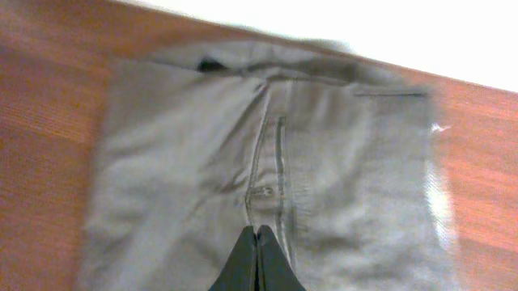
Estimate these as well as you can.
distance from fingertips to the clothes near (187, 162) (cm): 15
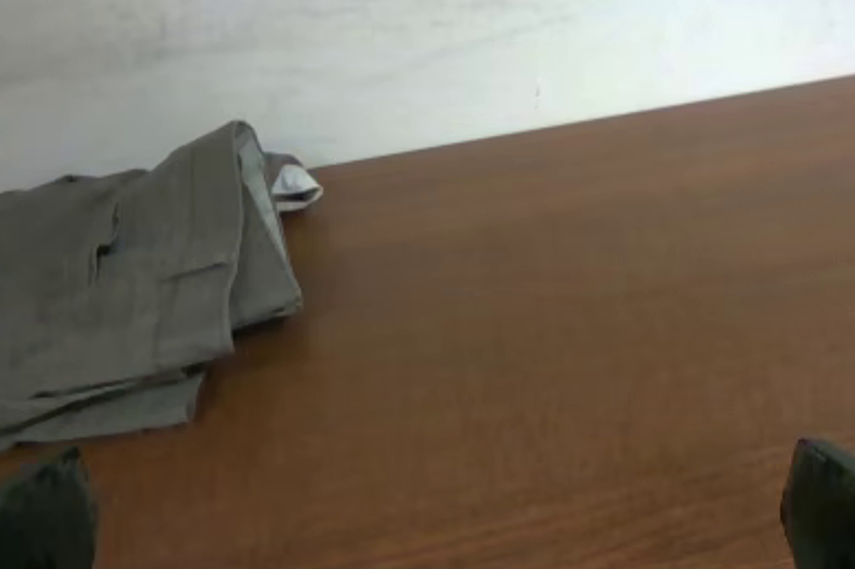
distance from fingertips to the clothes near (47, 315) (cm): 39
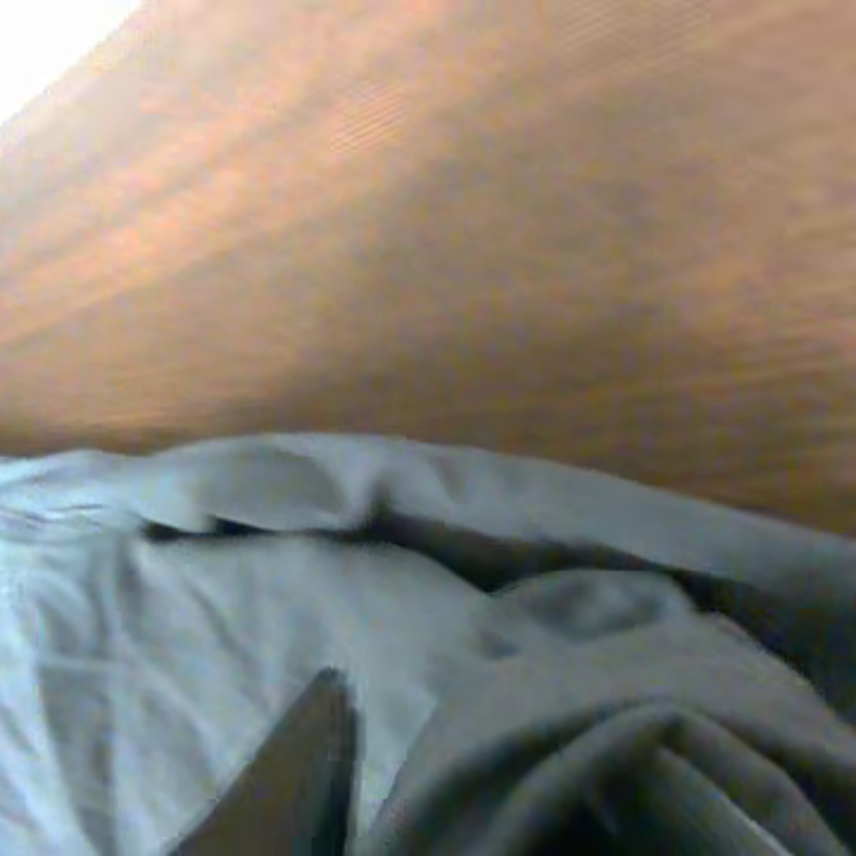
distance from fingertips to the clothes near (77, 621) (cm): 20
